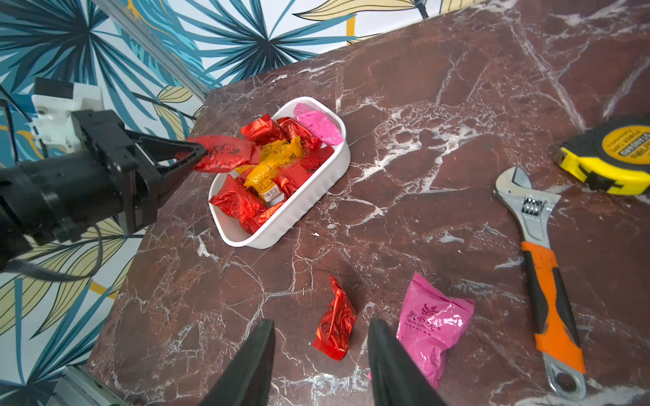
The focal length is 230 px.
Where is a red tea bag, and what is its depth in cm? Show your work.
Location: (337, 322)
Edge pixels: (327, 355), (344, 292)
Apparent size = √((344 − 327)² + (355 − 292)²) = 65 px
Physical size ≈ 7.5 cm
Depth = focal length × physical size / apparent size = 230 × 7.5 / 65 = 26.5 cm
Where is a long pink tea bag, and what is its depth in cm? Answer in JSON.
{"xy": [434, 317], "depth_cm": 21.2}
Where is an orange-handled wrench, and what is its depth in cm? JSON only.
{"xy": [531, 203], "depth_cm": 24.5}
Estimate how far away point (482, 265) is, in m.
0.25
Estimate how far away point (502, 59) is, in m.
0.34
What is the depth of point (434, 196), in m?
0.30
